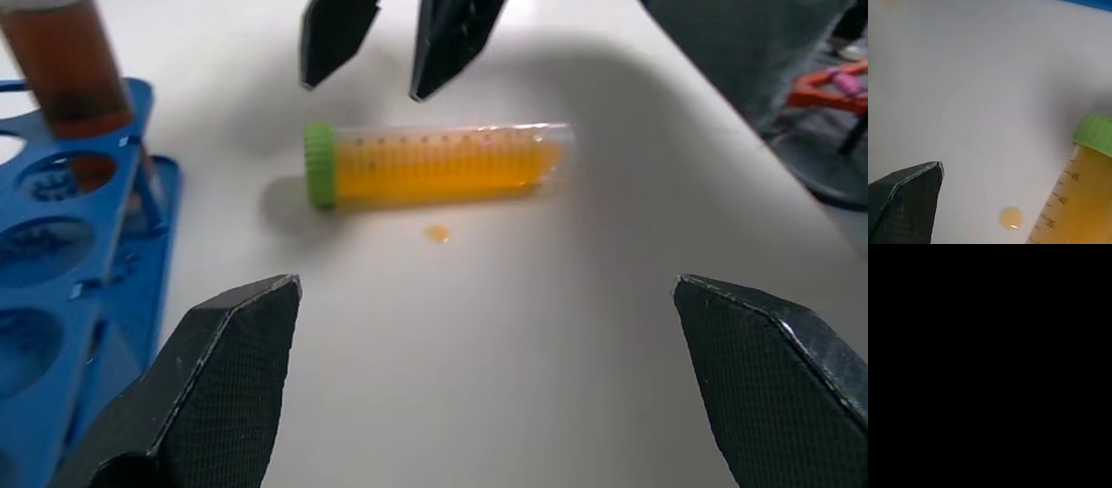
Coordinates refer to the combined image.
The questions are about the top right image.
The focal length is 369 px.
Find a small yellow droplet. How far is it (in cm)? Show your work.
Pixel: (1010, 217)
Endpoints: (998, 218), (1023, 218)
Apparent span = 1023 - 998 = 25 px
Physical span: about 1.2 cm
Distance = focal length * physical span / apparent span = 369 * 1.2 / 25 = 17.7 cm
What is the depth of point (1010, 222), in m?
0.171
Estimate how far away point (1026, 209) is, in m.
0.170
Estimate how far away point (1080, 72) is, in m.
0.176
